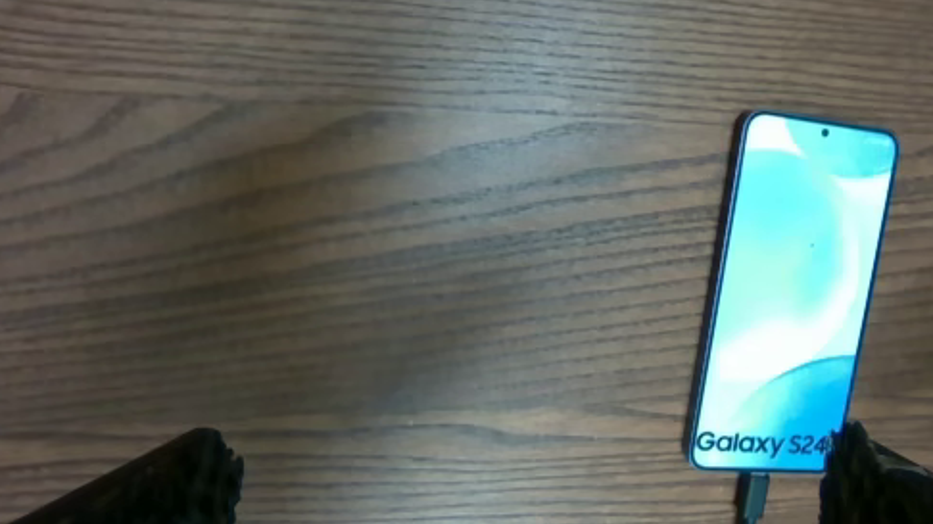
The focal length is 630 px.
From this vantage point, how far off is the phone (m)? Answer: It's 0.265 m away.
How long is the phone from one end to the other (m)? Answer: Roughly 0.156 m.
